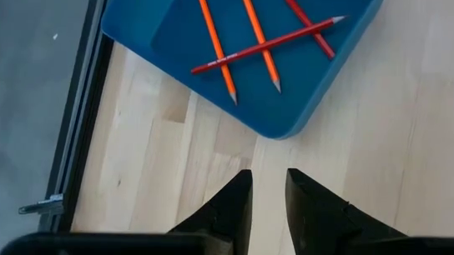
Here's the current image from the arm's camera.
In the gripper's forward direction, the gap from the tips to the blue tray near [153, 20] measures 28 cm.
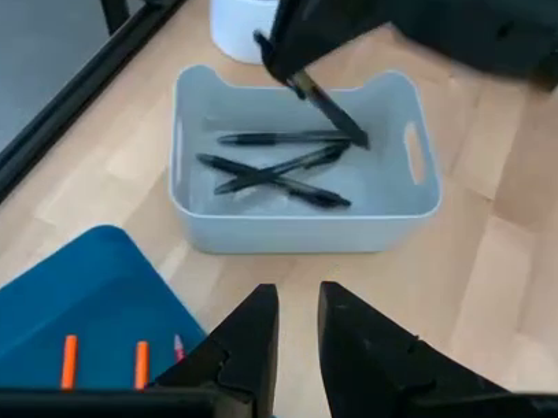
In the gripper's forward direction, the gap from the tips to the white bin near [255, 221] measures 20 cm.
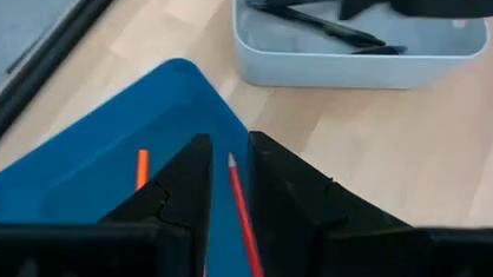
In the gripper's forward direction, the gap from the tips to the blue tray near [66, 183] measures 19 cm.
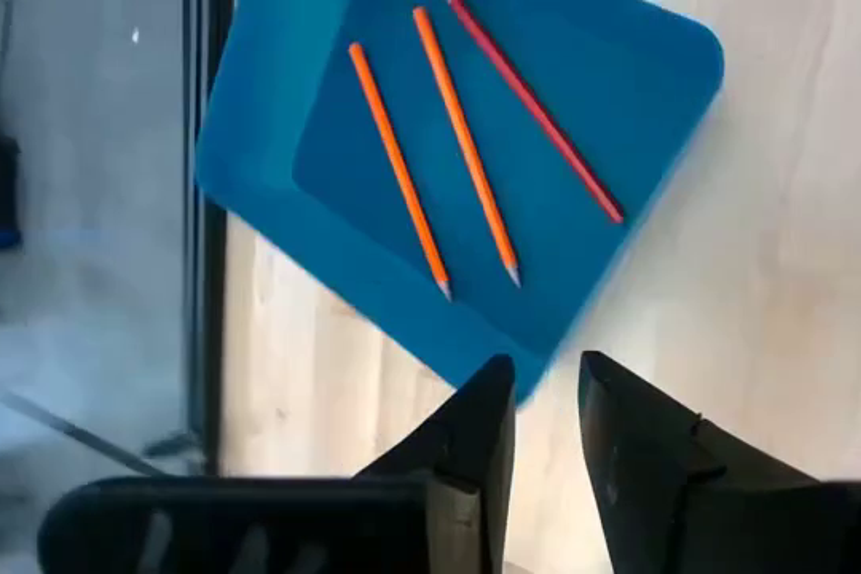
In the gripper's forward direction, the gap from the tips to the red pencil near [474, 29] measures 23 cm.
